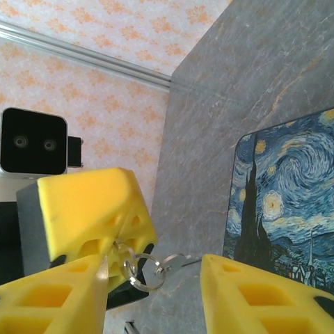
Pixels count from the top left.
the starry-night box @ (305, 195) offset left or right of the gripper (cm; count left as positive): -10.3
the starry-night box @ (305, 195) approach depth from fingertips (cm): 8.9
